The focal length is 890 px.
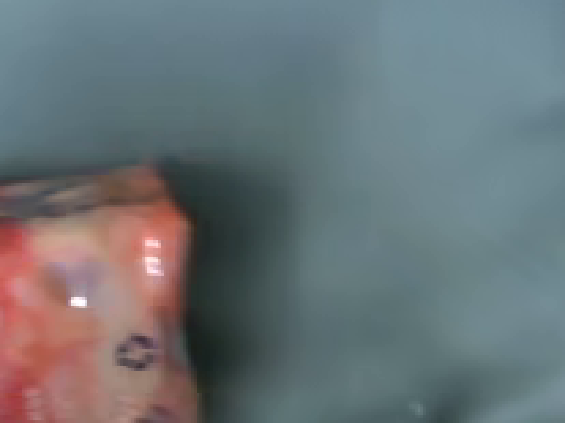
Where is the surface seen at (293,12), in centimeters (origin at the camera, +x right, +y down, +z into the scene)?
(0.1, -3.0, 13.3)

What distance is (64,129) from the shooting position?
13.0cm

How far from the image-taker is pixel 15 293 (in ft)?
0.34

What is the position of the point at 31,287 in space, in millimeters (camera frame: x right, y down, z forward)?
(-30, 9, 104)

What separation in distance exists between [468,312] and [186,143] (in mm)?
56

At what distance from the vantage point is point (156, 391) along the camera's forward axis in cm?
11.2

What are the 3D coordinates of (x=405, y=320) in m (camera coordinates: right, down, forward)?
(0.020, 0.018, 0.151)

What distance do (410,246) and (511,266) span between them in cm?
1.8

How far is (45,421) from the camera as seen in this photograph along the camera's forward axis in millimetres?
108

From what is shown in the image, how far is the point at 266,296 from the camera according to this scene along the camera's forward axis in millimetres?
144

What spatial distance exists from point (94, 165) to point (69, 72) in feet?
0.05

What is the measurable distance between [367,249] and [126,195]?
47 mm

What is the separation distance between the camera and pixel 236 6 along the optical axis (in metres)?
0.13

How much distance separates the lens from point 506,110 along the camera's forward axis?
0.14 metres

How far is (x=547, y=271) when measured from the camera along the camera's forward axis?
15.3 cm

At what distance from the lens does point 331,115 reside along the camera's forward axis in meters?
0.14

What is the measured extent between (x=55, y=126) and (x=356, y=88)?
4.7 cm

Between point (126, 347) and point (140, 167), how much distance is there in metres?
0.03
